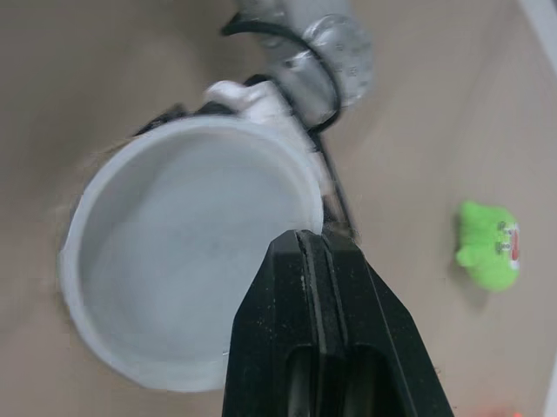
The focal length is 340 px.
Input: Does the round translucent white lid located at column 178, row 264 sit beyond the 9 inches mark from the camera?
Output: nope
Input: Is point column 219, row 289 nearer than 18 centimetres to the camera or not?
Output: yep
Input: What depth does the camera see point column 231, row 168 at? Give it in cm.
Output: about 10.9 centimetres
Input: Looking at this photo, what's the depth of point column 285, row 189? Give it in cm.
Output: about 11.0 centimetres
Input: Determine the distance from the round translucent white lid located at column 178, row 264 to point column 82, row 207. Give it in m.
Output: about 0.034 metres
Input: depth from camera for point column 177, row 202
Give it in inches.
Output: about 4.3 inches
